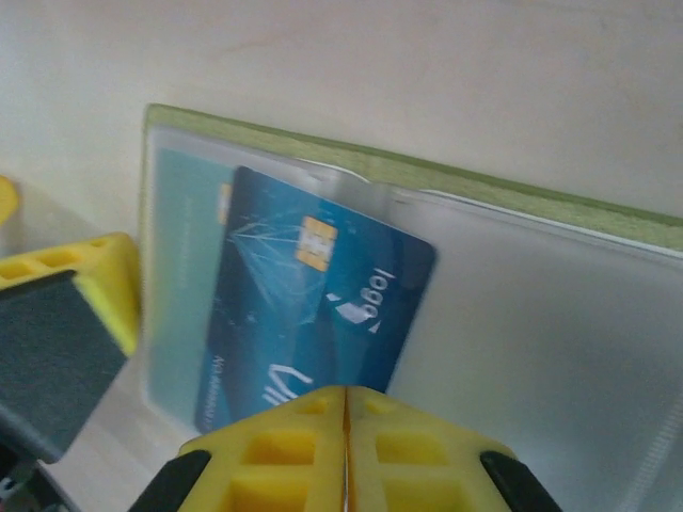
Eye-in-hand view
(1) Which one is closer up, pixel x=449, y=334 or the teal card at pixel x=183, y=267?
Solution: pixel x=449, y=334
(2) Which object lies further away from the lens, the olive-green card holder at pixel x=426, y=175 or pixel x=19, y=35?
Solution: pixel x=19, y=35
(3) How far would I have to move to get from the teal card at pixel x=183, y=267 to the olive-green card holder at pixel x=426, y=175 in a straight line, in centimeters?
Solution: about 8.5 centimeters
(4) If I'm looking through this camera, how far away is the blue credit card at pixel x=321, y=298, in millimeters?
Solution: about 103 millimeters
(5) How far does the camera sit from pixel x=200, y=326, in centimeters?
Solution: about 13.4 centimeters
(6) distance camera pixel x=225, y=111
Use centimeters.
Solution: about 11.9 centimeters
